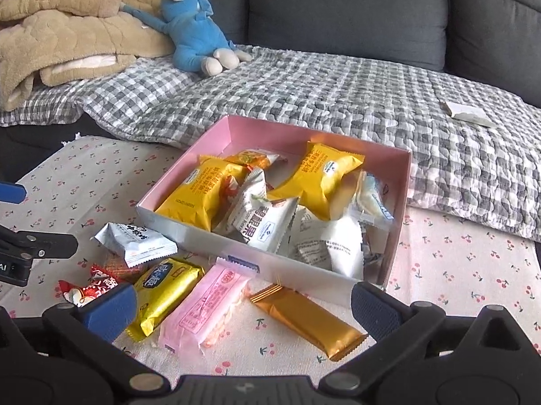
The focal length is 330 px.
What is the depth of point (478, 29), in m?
0.606
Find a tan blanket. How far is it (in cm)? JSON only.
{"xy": [44, 8], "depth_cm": 69.1}
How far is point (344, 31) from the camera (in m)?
0.750
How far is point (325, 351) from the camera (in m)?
0.226
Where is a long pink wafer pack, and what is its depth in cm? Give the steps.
Location: (193, 328)
Endpoints: (187, 295), (223, 327)
Apparent size = sqrt((223 - 187)**2 + (327 - 295)**2) = 48 px
True size ~ 3.8 cm
Distance from the camera = focal length * true size / apparent size = 330 * 3.8 / 48 = 26.1 cm
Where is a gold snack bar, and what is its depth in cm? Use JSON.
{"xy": [287, 306], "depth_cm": 27.2}
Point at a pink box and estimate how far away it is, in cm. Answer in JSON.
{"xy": [233, 135], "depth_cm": 47.0}
